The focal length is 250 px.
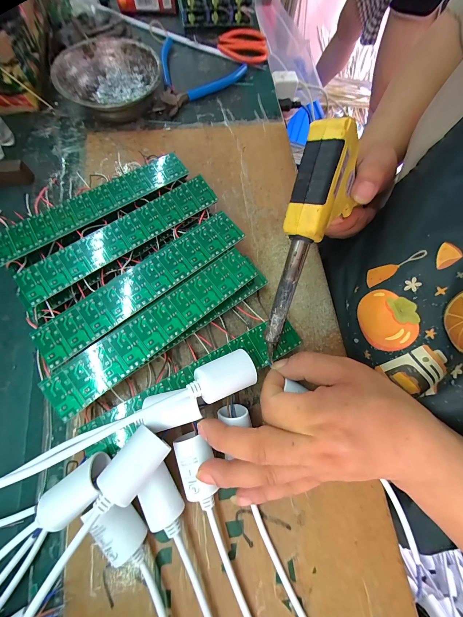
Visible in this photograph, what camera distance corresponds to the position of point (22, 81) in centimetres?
29.9

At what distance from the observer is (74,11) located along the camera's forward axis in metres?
0.36

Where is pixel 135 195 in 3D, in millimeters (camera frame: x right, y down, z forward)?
(-98, -116, 253)

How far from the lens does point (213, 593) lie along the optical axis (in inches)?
7.38

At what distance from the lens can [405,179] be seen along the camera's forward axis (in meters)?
0.21

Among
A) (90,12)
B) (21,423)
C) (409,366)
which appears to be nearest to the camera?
(409,366)

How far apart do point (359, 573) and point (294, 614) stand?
2.25 inches

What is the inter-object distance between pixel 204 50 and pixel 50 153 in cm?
28.4

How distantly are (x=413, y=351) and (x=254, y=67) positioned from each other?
0.45m

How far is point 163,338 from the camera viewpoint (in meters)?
0.22

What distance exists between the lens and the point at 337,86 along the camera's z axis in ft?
5.04

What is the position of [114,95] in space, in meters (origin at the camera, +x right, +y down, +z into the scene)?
(-0.155, -0.282, 0.328)

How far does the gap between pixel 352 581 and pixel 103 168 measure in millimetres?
471

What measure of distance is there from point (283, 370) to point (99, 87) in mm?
437

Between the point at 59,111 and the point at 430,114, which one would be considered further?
the point at 59,111

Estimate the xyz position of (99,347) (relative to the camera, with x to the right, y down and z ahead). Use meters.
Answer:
(-0.111, 0.033, 0.209)

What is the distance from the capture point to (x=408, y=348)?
0.635ft

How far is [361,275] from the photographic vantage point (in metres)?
0.22

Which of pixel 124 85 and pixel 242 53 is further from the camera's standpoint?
pixel 242 53

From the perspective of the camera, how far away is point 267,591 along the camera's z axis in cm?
18.8

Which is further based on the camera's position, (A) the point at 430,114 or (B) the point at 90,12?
(B) the point at 90,12

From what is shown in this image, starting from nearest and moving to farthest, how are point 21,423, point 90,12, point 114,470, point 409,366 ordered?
point 114,470
point 409,366
point 21,423
point 90,12

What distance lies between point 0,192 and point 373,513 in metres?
0.50
